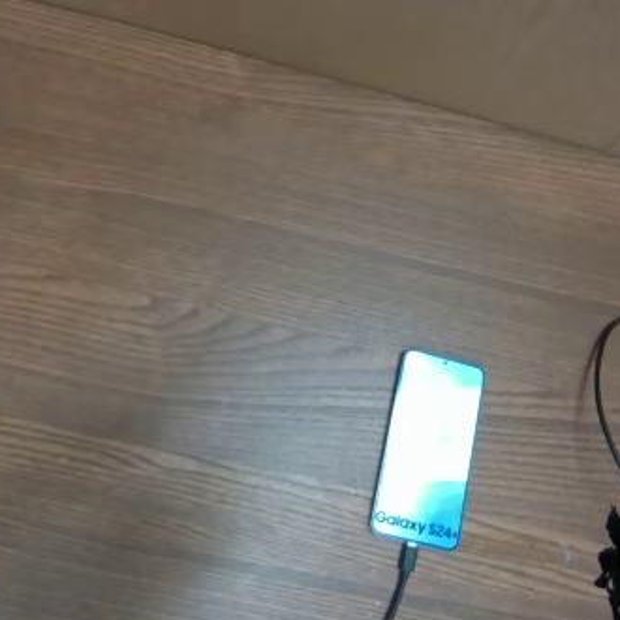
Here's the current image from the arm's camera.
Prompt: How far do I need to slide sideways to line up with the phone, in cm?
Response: 11.4 to the right

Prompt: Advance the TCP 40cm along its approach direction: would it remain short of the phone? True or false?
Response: False

